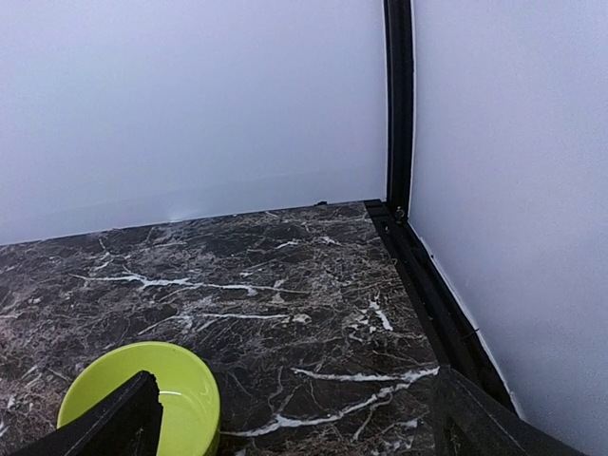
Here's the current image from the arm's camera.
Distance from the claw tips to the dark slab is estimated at 9 inches.
